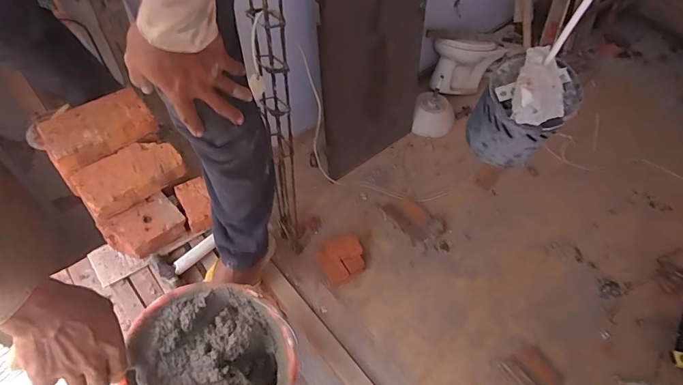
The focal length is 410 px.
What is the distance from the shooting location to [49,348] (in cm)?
40.4

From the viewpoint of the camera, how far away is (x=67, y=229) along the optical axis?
7.326 feet

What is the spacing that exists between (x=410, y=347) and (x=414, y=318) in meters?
0.191

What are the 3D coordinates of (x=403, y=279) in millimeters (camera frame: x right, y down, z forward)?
(402, 566, 2639)

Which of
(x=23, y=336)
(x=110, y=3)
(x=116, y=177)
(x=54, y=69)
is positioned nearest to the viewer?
(x=23, y=336)

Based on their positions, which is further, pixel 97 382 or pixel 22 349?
pixel 97 382

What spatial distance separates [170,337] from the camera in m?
0.636

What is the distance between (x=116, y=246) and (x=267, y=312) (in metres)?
0.400

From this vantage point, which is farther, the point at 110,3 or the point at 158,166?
the point at 110,3

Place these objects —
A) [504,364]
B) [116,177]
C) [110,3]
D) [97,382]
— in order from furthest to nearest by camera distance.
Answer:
[504,364] → [110,3] → [116,177] → [97,382]

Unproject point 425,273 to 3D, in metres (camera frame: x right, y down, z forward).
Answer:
(0.560, 0.542, 2.719)

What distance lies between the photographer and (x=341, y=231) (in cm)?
293.8

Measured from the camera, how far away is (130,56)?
1.509 ft

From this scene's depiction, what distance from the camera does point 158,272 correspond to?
0.835 metres

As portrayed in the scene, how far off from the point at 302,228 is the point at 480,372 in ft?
4.822

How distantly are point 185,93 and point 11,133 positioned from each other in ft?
6.203

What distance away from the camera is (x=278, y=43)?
4.650ft

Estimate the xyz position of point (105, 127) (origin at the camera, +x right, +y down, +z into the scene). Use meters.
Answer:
(-0.496, -0.137, 0.851)

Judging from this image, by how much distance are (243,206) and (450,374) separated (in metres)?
2.120

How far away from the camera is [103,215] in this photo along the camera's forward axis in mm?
813

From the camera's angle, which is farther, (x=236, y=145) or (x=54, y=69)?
(x=54, y=69)

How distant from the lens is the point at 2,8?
1.936 feet

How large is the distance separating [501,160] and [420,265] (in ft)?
6.821
